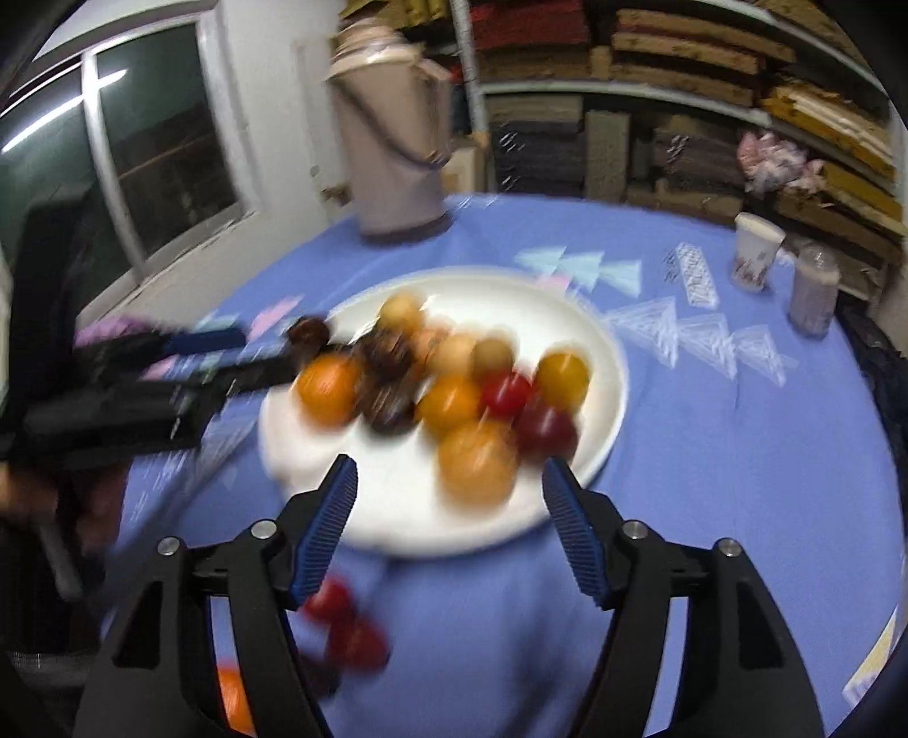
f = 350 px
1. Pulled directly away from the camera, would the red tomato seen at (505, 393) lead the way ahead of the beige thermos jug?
no
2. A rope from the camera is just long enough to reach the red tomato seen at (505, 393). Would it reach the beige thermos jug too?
no
